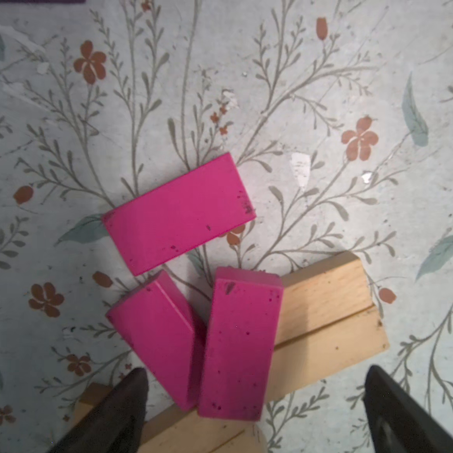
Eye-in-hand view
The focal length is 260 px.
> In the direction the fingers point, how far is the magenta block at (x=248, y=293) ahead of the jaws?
20 mm.
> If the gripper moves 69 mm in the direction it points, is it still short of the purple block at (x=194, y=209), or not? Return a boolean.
False
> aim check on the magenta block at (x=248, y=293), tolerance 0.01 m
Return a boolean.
False
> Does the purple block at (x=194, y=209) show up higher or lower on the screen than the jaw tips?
Higher.
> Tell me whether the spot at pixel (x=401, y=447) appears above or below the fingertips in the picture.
Below.
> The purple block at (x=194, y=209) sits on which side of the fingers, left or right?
Left.
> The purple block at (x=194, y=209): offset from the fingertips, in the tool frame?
Left 25 mm / up 46 mm / forward 40 mm.
